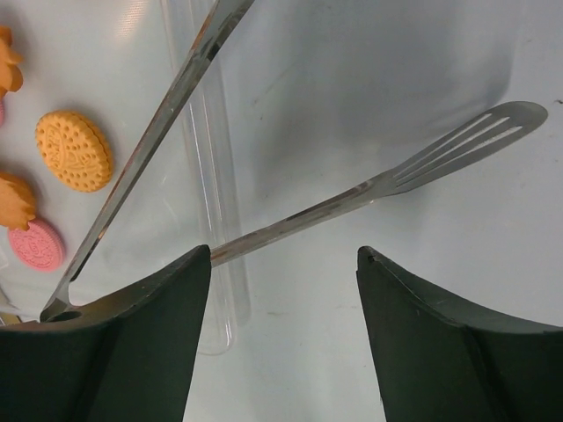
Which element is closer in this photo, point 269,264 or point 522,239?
point 522,239

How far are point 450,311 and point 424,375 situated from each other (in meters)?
0.015

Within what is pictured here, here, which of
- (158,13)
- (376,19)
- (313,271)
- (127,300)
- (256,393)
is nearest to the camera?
(127,300)

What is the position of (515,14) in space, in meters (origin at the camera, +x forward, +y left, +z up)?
(0.123, -0.083, 0.072)

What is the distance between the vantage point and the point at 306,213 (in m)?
0.184

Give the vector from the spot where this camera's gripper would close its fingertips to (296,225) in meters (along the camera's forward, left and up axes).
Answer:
(0.039, -0.007, 0.010)

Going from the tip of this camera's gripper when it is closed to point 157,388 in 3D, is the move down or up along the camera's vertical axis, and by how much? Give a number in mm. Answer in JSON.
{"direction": "down", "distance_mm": 29}

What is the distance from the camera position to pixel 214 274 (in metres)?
0.223

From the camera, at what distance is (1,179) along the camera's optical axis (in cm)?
21.6

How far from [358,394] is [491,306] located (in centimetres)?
11.4

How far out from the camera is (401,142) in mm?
154

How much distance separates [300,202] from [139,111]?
9.8 centimetres

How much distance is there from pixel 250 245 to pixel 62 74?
0.139 meters

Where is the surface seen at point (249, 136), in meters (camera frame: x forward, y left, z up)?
(0.172, 0.018, 0.038)

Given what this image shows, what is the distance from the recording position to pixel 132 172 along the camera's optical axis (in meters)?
0.202

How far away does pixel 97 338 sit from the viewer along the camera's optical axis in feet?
0.202

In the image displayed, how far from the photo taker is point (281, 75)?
6.07 inches

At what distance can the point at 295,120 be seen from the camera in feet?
0.532

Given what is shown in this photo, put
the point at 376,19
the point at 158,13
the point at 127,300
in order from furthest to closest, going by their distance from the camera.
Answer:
the point at 158,13
the point at 376,19
the point at 127,300

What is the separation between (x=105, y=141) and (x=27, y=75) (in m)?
0.057

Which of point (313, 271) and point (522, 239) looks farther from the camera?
point (313, 271)

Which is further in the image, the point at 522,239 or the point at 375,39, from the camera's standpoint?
the point at 522,239

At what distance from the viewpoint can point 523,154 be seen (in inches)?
5.62

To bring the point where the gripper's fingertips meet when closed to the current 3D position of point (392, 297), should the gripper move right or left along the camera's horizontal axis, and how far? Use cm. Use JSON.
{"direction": "right", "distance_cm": 3.2}

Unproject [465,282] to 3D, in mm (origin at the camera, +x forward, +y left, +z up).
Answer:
(177, -94, -36)

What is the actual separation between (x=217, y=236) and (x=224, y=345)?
96 mm

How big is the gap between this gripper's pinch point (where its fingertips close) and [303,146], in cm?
5.3
